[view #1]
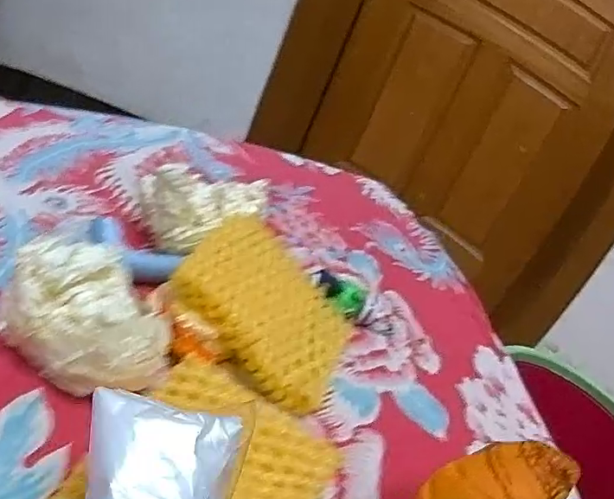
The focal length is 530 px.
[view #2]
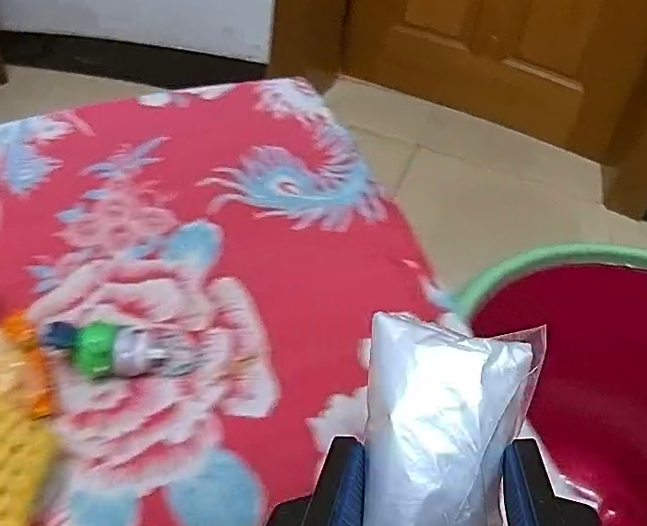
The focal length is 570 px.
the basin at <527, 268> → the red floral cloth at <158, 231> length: 21 cm.
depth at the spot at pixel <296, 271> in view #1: 26 cm.
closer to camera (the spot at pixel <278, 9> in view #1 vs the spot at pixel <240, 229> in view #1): The spot at pixel <240, 229> in view #1.
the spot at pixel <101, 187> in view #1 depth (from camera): 32 cm.
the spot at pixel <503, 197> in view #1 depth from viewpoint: 155 cm.
